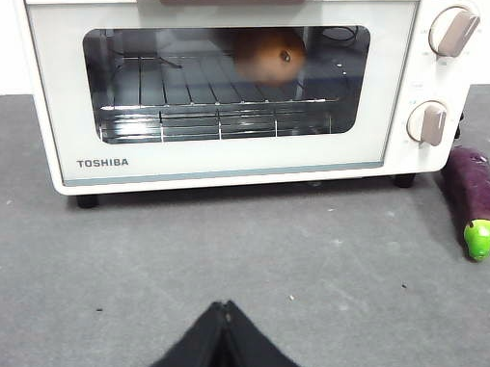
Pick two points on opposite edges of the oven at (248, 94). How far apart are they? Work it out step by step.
Real span: about 35.4 cm
Edge pixels: (34, 94), (466, 94)
Span in pixels = 466 - 34 = 432 px
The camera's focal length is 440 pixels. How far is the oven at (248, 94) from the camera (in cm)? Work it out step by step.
Depth = focal length * real span / span in pixels = 440 * 35.4 / 432 = 36.1 cm
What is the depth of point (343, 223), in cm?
38.9
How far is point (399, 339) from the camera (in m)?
0.277
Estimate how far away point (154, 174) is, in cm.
38.2
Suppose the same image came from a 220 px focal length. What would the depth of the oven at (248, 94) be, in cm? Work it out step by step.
Depth = focal length * real span / span in pixels = 220 * 35.4 / 432 = 18.0 cm
